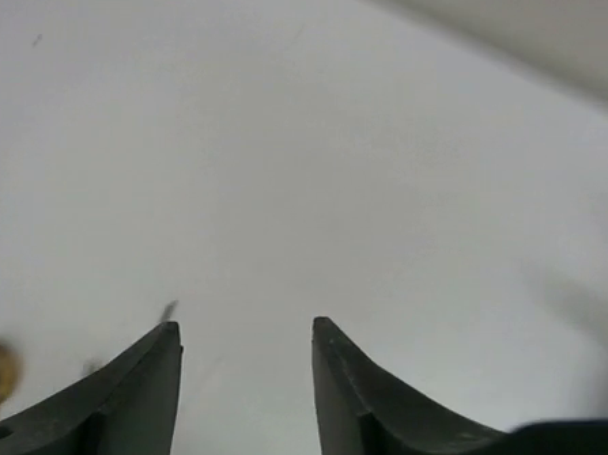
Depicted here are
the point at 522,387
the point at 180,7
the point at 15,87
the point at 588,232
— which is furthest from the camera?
the point at 180,7

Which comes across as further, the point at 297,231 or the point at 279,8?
the point at 279,8

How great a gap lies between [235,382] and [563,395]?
9.09 inches

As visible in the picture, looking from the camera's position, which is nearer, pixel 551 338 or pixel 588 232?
pixel 551 338

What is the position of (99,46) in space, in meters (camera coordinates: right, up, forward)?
(-0.193, 0.171, 0.503)

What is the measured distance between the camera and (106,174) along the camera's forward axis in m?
0.450

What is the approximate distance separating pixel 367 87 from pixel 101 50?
25.0 cm

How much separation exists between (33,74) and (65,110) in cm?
5.7

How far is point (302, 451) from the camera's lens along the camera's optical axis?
14.32 inches

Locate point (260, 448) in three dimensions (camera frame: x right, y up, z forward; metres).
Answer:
(-0.030, -0.154, 0.364)

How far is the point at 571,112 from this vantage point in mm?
472

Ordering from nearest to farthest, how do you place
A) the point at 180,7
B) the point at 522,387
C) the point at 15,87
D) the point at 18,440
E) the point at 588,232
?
the point at 18,440 < the point at 522,387 < the point at 588,232 < the point at 15,87 < the point at 180,7

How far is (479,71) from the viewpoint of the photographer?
19.22 inches

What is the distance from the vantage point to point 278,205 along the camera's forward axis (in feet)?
1.437

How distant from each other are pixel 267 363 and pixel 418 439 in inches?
13.05

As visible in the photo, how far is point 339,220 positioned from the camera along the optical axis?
433 millimetres

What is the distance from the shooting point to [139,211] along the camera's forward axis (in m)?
0.436

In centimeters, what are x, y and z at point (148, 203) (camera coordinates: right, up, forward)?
(-12.8, 2.0, 43.9)

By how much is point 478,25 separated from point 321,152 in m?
0.176

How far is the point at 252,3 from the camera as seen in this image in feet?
1.707

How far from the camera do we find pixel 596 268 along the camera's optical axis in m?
0.418

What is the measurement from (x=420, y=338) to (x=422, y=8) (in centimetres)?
29.7
